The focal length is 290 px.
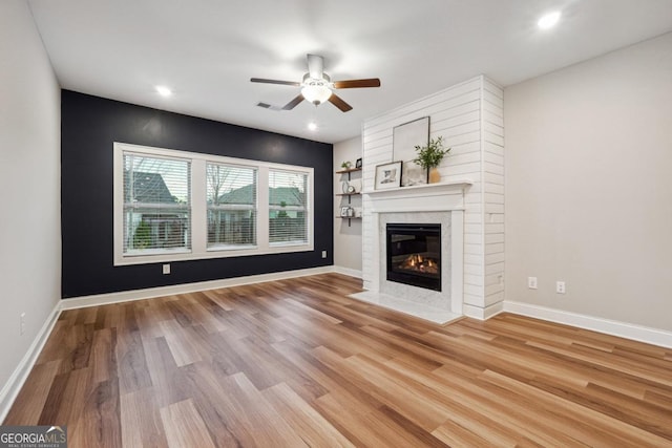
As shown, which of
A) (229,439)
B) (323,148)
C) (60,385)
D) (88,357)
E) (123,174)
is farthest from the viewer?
(323,148)

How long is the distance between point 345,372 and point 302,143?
4698 mm

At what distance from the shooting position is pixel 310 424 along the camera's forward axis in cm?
160

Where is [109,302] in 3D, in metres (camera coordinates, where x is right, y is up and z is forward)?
(-3.05, -1.06, 3.93)

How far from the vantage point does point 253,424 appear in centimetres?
160

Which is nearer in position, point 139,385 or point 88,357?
point 139,385

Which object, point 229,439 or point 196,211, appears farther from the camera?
point 196,211

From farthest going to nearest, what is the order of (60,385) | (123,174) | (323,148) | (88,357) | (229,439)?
(323,148)
(123,174)
(88,357)
(60,385)
(229,439)

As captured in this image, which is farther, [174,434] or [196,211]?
[196,211]

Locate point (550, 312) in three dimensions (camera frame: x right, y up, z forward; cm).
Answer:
(235, -96, 319)

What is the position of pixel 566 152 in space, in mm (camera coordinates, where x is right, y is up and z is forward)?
(2445, 757, 3090)

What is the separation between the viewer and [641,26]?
2.46 m

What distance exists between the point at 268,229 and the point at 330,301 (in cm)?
207

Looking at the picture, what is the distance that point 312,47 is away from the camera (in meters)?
2.79

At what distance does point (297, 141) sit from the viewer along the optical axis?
19.1 ft

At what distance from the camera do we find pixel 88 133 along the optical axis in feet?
12.5

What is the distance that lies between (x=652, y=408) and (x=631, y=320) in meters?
1.34

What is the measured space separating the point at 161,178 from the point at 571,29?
202 inches

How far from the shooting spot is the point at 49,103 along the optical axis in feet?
9.86

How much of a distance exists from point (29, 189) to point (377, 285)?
393 cm

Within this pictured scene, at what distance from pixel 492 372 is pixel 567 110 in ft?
9.21

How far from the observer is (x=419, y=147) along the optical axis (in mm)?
3906

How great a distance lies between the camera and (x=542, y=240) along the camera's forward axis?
3266 mm
